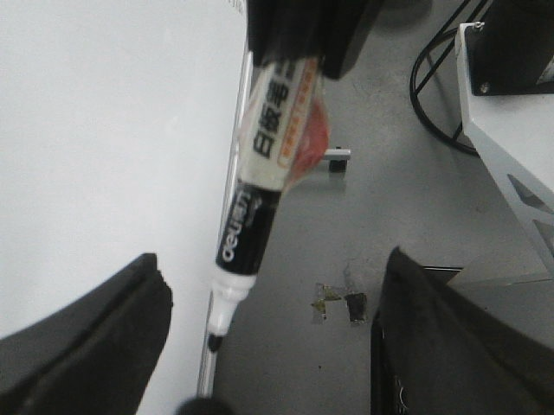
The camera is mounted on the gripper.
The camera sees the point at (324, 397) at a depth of 39 inches.
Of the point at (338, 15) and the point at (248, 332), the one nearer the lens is the point at (338, 15).
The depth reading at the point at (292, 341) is 42 inches.
